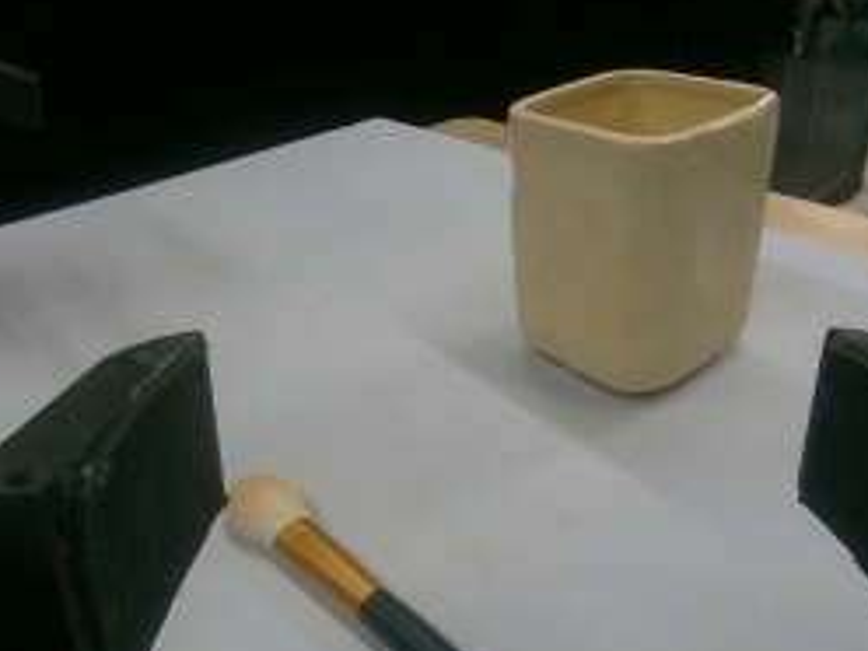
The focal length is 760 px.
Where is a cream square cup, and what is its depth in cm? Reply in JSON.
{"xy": [638, 222], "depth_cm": 26.9}
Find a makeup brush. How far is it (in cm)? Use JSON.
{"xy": [418, 645], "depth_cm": 21.6}
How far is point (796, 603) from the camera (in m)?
0.225
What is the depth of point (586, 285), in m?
0.298
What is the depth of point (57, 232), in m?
0.538
